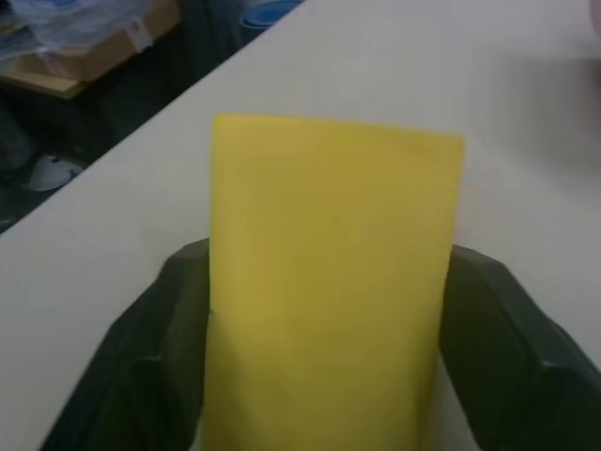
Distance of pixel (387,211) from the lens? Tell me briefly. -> Depth: 0.075 m.
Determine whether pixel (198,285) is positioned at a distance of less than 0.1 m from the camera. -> yes
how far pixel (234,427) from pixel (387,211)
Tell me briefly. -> Around 0.052 m, point to point.
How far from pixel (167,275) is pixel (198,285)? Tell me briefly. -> roughly 0.006 m
